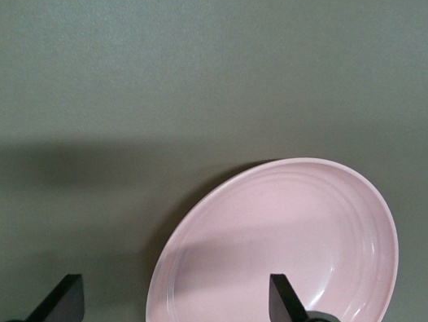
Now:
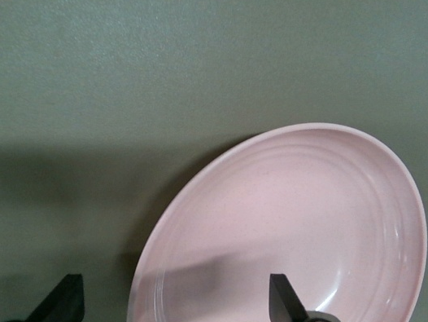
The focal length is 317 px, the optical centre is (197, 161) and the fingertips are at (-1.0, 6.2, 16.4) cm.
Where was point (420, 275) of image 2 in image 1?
[392, 280]
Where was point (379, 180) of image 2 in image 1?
[358, 202]
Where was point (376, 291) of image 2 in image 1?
[356, 292]
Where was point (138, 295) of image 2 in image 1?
[161, 268]
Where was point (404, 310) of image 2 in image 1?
[378, 310]
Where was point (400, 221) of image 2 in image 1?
[376, 236]
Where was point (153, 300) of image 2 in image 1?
[171, 272]
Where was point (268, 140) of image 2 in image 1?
[265, 170]
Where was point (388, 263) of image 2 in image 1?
[366, 270]
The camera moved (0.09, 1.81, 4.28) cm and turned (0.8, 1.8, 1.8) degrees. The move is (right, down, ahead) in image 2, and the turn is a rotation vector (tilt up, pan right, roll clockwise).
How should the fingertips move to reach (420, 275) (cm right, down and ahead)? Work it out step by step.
In image 1: (392, 280)
Lens distortion: small
Without the rotation = (392, 280) rotated by (-0.8, -1.8, -1.8) degrees = (383, 277)
Disparity in x = 383 - 420 = -37 px
Pixels from centre = 383 - 197 = 186 px
Depth = (focal length * move right - pixels from centre * move ahead) / disparity = (317 * 0.09 - 186 * 4.28) / (-37) = (28.53 - 796.08) / (-37) = -767.55 / (-37) = 20.7 cm
Right of the camera ~ 14.8 cm
Down from the camera ~ 7.5 cm
Offset = (right, down, depth) - fingertips = (14.8, 7.5, 20.7) - (-1.0, 6.2, 16.4) = (15.8, 1.3, 4.3) cm
Would the fingertips close on that exact spot? no
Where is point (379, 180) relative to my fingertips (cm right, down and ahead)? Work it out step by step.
In image 1: (358, 202)
Lens distortion: small
Without the rotation = (358, 202) rotated by (-0.8, -1.8, -1.8) degrees = (347, 201)
Disparity in x = 347 - 379 = -32 px
Pixels from centre = 347 - 197 = 150 px
Depth = (focal length * move right - pixels from centre * move ahead) / disparity = (317 * 0.09 - 150 * 4.28) / (-32) = (28.53 - 642) / (-32) = -613.47 / (-32) = 19.2 cm
Right of the camera ~ 11.2 cm
Down from the camera ~ 1.2 cm
Offset = (right, down, depth) - fingertips = (11.2, 1.2, 19.2) - (-1.0, 6.2, 16.4) = (12.2, -5.0, 2.8) cm
Would the fingertips close on that exact spot? no
